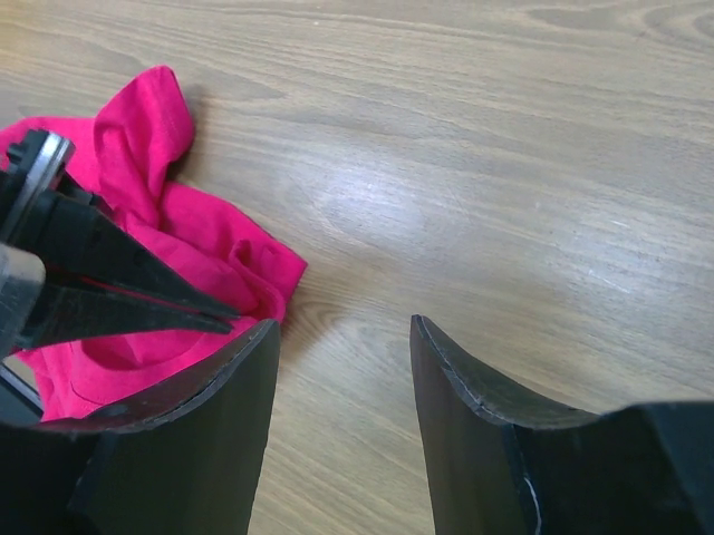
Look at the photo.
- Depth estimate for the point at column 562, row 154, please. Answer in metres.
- The camera is 0.237 metres from the point at column 562, row 154.
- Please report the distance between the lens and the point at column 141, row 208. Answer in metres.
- Its depth is about 0.328 metres.
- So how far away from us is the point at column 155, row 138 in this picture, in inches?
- 12.9 inches.
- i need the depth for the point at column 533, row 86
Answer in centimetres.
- 24.4 centimetres or so.
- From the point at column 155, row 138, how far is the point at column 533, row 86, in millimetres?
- About 264 millimetres apart.
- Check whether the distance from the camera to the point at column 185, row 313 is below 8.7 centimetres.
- No.
